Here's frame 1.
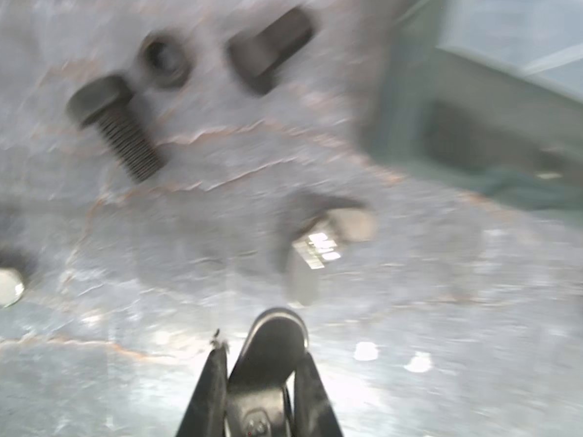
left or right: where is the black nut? left
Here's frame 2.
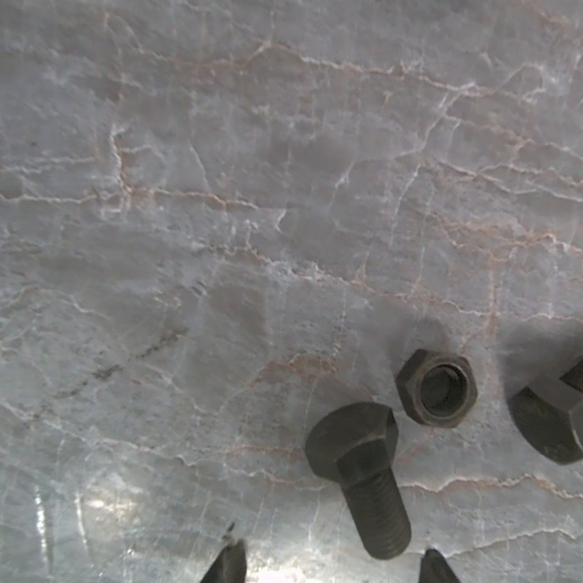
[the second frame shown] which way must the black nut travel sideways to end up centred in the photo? left
